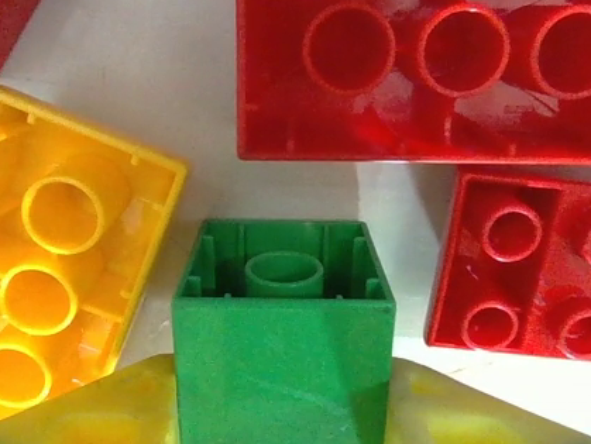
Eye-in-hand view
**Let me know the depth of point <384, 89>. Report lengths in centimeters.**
~8.0 centimeters

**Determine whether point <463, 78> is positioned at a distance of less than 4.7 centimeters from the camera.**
no

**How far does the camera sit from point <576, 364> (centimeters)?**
~12.0 centimeters

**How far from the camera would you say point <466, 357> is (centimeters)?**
~11.9 centimeters

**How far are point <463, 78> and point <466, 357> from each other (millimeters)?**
~65 millimeters

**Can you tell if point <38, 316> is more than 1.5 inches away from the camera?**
yes

